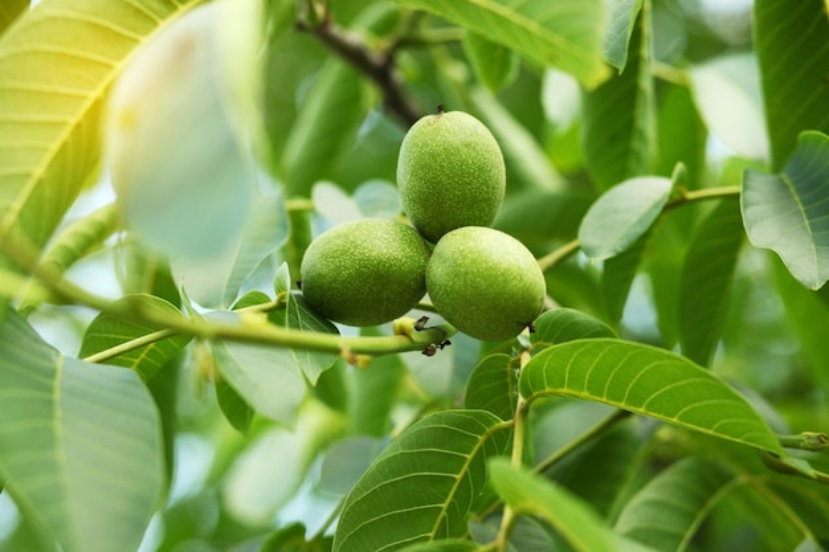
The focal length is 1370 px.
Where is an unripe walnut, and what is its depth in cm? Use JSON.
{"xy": [364, 272], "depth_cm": 48.8}
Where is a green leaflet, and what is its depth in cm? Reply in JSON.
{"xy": [648, 387], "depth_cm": 45.3}
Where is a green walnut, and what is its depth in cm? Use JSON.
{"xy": [449, 174], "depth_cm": 49.6}
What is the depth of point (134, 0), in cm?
46.4
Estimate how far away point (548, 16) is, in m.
0.455
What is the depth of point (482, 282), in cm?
47.1
